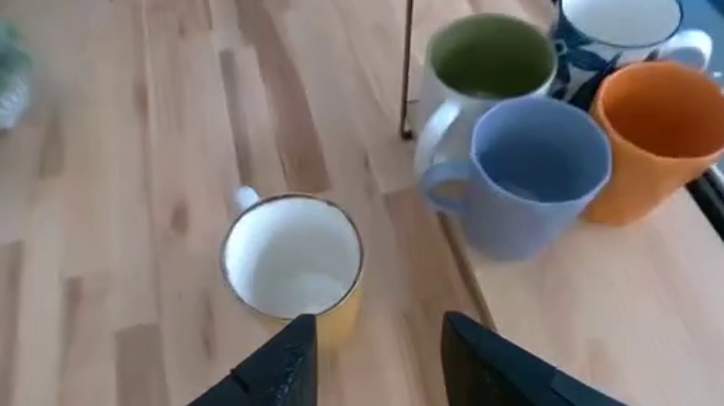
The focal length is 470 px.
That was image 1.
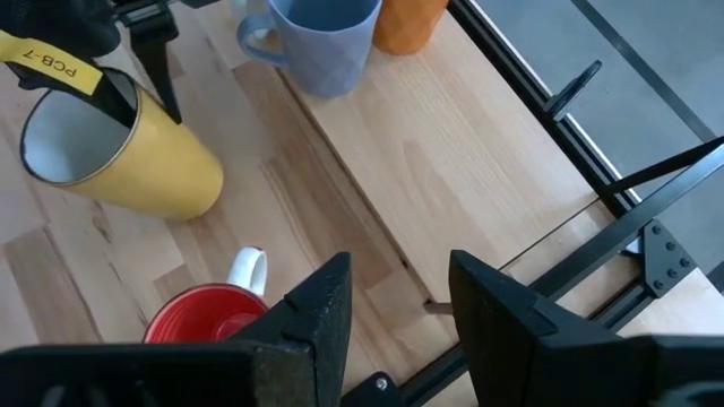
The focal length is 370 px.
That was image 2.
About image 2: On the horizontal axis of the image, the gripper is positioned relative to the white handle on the right.
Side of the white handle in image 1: right.
